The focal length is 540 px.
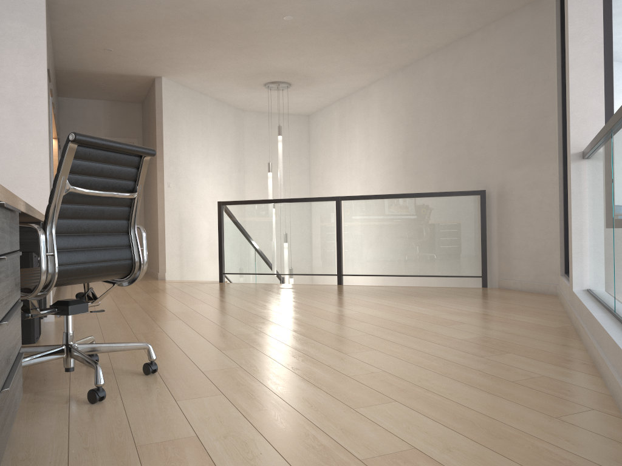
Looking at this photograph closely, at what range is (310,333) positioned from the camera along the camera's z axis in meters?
3.25

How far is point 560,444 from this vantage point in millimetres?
1531

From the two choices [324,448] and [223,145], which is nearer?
[324,448]

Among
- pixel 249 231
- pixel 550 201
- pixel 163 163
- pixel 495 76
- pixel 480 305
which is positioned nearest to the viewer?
pixel 480 305

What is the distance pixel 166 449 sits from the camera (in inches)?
60.9

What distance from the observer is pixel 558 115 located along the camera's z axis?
15.0 ft

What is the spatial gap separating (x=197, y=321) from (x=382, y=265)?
2.67 m

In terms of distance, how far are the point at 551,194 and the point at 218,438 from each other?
4.15 metres

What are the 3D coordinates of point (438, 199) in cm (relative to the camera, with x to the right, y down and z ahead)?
(135, -36, 569)

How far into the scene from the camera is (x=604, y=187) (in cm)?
277

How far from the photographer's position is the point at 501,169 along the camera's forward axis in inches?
213

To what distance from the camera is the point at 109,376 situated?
236 centimetres

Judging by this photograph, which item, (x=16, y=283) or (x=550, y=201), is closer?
(x=16, y=283)

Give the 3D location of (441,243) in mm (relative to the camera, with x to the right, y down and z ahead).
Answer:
(1381, 106, 5682)

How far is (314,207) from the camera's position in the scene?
6196 mm

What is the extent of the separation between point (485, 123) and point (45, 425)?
5005 mm

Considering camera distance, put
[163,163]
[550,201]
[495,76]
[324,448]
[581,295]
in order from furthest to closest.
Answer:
[163,163] → [495,76] → [550,201] → [581,295] → [324,448]

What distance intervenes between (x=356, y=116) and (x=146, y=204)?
11.5 ft

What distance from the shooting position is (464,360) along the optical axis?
2.52 m

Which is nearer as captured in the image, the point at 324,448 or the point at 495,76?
the point at 324,448

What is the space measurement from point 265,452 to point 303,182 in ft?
27.3

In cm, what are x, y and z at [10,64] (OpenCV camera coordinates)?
(-212, -119, 380)

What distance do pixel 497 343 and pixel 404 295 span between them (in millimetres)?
2157
